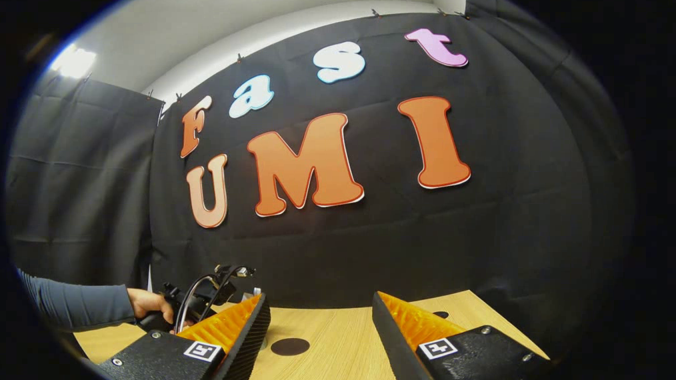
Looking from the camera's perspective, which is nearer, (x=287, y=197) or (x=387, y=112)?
(x=387, y=112)

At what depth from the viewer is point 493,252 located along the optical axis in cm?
43.9

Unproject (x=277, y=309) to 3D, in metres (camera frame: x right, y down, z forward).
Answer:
(-0.196, 0.453, 0.592)

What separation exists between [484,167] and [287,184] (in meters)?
0.552

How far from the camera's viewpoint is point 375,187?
53.8 centimetres

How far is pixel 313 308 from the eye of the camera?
0.577m

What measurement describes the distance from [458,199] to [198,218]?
36.53 inches

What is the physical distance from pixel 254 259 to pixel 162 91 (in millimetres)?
1531

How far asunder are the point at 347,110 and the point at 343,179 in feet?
0.765

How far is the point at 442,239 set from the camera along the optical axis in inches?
19.10

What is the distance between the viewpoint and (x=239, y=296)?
25.68 inches

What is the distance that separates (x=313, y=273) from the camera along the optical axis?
22.84 inches

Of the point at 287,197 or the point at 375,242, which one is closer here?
the point at 375,242

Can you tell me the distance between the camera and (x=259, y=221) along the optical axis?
64.1 cm

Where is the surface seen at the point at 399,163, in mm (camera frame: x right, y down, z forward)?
(156, -79, 524)

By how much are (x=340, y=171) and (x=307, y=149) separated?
0.424ft

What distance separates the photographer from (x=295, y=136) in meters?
0.626

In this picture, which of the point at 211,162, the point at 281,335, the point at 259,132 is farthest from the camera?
the point at 211,162

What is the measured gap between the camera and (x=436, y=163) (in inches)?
19.43

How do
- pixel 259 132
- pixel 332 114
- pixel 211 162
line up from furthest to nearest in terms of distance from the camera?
pixel 211 162 > pixel 259 132 > pixel 332 114

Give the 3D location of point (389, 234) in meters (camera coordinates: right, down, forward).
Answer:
(0.131, 0.126, 0.524)

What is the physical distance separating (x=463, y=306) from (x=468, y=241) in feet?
0.634
